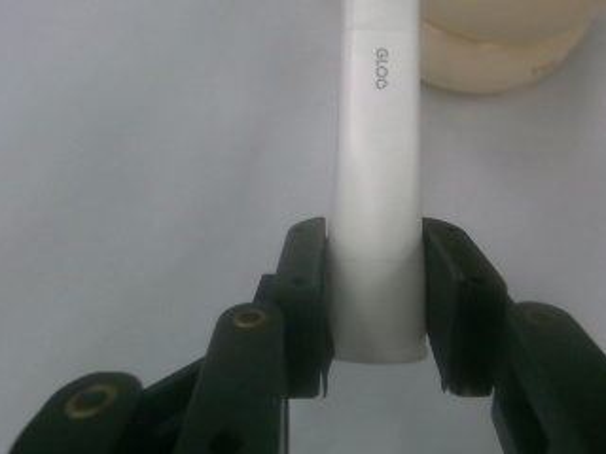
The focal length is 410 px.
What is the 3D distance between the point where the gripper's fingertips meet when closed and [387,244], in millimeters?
32

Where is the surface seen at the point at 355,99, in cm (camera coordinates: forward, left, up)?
(8.5, -1.1, 2.7)

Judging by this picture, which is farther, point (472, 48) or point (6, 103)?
point (6, 103)

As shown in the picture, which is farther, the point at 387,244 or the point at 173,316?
the point at 173,316

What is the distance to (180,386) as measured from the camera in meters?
0.065

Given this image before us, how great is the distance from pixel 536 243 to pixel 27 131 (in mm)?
216

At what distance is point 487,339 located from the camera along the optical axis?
67 mm

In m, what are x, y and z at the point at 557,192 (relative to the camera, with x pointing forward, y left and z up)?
(0.167, -0.108, 0.015)

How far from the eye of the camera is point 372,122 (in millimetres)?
84

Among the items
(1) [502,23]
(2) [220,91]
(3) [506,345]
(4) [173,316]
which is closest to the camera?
(3) [506,345]

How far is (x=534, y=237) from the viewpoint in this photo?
6.40 inches

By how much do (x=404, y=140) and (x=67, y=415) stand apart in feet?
0.235

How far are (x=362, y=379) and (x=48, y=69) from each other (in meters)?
0.186

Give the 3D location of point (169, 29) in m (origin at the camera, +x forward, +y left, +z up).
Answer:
(0.189, 0.060, 0.089)

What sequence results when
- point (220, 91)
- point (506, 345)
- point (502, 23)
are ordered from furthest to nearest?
point (220, 91) → point (502, 23) → point (506, 345)

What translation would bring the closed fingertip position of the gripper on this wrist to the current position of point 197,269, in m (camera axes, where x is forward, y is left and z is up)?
(0.051, 0.059, -0.009)

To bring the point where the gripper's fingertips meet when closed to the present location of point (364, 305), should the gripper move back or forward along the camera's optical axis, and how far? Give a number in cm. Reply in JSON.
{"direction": "back", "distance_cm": 3.0}

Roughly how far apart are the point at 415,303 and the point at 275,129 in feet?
0.380

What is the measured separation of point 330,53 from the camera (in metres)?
0.185

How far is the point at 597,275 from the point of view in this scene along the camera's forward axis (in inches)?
6.21

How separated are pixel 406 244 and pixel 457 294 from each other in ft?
0.057

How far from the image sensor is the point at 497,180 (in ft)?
0.554

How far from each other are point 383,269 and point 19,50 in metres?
0.195

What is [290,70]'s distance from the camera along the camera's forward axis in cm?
18.4

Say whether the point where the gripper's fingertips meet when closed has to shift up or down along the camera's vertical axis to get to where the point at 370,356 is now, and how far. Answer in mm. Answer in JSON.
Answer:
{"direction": "down", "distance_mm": 19}

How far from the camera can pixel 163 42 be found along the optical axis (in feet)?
0.617
